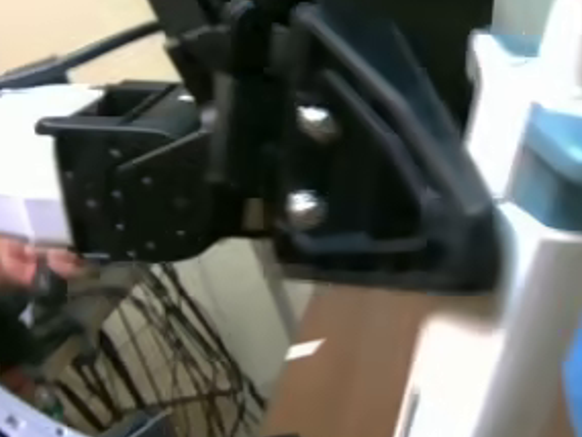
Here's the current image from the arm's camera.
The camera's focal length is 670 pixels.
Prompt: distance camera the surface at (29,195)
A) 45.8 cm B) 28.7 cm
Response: B

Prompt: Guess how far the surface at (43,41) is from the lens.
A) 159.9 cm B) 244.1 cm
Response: A

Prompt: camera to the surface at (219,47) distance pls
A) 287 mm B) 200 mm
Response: B

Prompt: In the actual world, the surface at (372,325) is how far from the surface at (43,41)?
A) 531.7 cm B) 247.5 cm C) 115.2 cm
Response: C

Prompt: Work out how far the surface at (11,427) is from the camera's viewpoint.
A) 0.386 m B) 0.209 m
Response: A

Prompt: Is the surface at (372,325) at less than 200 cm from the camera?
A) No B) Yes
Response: B

